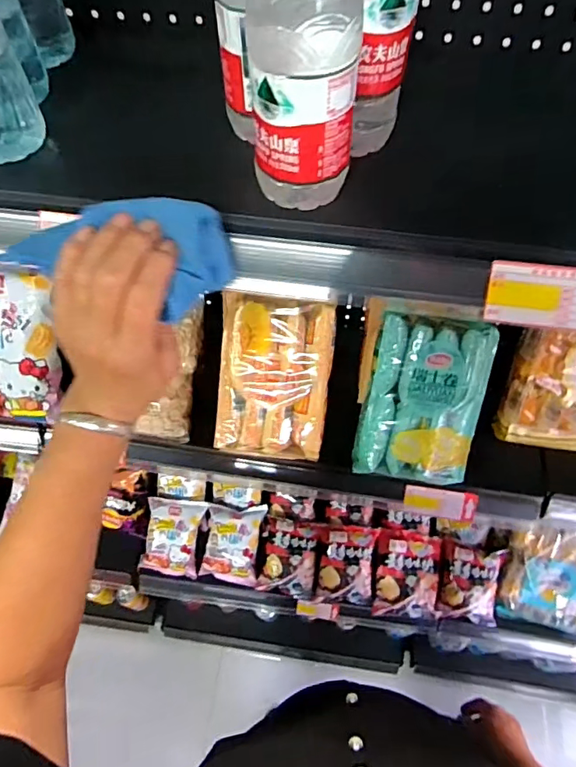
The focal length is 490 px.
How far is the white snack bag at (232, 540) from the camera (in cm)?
112.6
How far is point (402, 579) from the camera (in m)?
1.086
